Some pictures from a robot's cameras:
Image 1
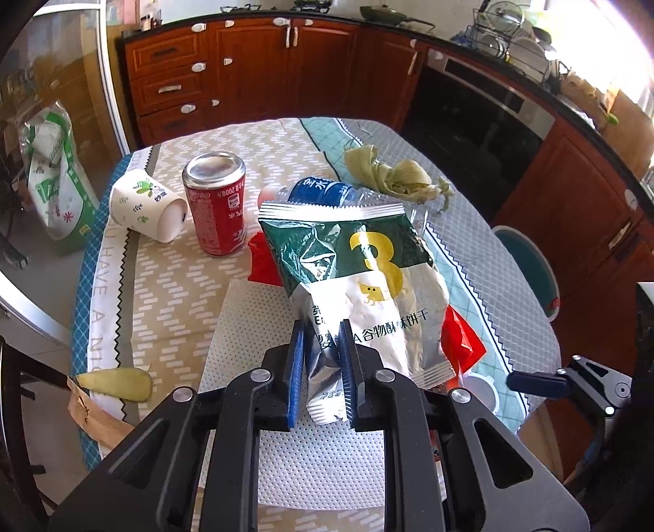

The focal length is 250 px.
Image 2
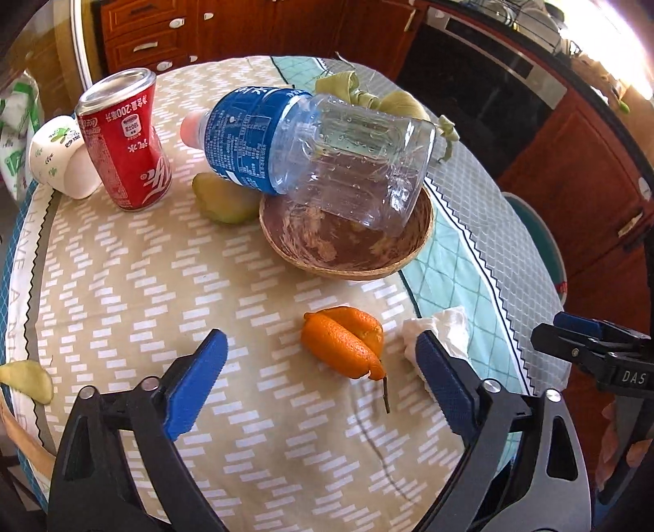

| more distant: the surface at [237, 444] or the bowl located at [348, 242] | the bowl located at [348, 242] |
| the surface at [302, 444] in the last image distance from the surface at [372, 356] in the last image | 6.1 cm |
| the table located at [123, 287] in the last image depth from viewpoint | 12.4 cm |
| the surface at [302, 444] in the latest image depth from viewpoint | 10.8 cm |
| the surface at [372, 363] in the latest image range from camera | 11.5 cm |
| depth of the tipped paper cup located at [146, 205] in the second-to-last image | 20.6 cm |
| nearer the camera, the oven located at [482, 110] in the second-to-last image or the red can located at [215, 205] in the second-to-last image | the red can |
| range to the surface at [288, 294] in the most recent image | 14.5 cm |
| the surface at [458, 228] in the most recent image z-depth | 19.9 cm |
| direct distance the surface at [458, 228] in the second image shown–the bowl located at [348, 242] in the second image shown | 11.1 cm |
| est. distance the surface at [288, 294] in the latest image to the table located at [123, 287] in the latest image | 10.9 cm |
